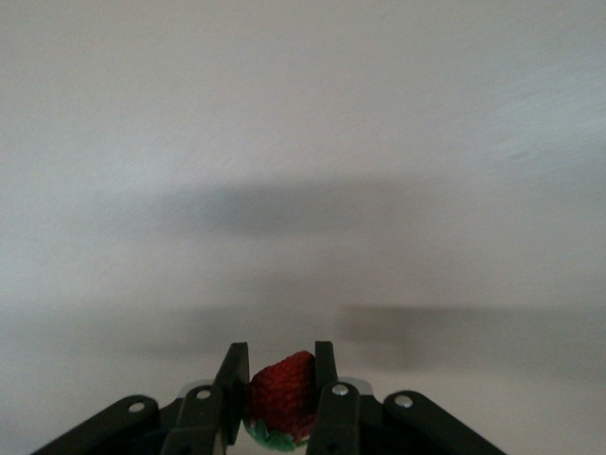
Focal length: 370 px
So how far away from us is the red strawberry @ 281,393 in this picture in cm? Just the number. 13.4
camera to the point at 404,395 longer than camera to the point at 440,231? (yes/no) No
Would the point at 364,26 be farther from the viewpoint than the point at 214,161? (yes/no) No
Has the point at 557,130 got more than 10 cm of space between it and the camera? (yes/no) Yes
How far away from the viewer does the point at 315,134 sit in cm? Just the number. 19.4
